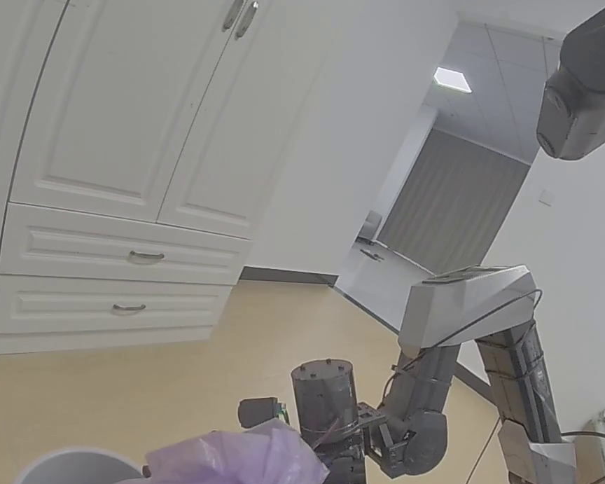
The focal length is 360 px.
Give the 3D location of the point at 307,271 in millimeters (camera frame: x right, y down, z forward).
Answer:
(33, 212, 2642)

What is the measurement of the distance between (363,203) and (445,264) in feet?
14.377

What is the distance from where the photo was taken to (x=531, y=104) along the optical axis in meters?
4.178

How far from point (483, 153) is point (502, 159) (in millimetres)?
380

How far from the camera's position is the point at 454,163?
678.3 cm

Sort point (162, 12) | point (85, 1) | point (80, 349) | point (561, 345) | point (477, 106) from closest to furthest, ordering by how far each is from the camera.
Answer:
point (85, 1)
point (162, 12)
point (80, 349)
point (561, 345)
point (477, 106)

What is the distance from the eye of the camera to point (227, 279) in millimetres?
1278

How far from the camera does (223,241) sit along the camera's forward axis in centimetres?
118.5

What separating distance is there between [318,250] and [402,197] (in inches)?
202.96

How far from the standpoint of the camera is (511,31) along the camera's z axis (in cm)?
306.7

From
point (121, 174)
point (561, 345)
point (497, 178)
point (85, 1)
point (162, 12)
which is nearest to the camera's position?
point (85, 1)

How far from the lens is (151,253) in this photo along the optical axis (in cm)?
99.7

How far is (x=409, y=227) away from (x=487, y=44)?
405.0 cm

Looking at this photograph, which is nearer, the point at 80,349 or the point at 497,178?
the point at 80,349

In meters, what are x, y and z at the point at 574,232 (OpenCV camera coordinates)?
(1.624, -0.094, 1.900)

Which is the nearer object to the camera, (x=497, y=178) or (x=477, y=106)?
(x=477, y=106)

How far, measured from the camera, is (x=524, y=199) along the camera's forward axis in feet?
6.926

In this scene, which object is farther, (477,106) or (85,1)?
(477,106)

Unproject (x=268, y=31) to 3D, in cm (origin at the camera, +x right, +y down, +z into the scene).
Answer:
(-8.6, -59.1, 94.8)

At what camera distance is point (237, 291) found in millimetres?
1977

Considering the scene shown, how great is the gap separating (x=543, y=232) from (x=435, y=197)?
5.126 metres

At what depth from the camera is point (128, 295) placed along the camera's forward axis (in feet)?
3.286

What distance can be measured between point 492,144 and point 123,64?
22.960ft
